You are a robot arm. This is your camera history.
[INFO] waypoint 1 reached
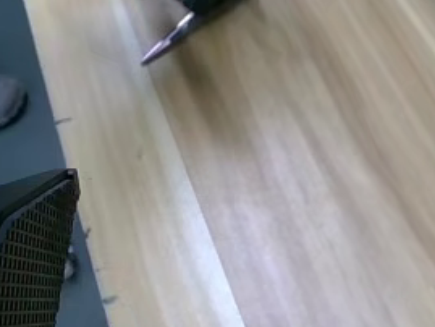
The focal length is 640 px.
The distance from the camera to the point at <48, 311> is 8.9 centimeters.
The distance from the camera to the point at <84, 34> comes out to 35.2 centimeters.
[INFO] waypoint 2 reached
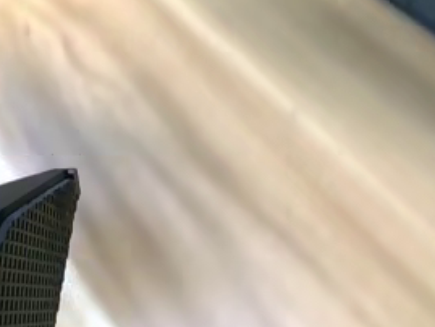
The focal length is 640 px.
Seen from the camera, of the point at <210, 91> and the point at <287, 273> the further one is the point at <210, 91>.
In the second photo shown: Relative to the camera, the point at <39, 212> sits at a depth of 8.8 centimeters.
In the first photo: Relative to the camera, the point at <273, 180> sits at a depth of 29.2 centimeters.
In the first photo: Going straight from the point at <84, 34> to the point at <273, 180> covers 14.1 centimeters.
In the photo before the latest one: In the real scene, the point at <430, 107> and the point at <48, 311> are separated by 24.5 centimeters, point to point.
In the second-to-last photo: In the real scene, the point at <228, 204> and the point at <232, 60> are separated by 8.2 centimeters, point to point.
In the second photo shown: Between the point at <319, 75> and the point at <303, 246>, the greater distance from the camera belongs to the point at <319, 75>.
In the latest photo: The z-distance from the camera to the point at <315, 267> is 28.2 centimeters.
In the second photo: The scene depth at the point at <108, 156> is 33.4 centimeters.
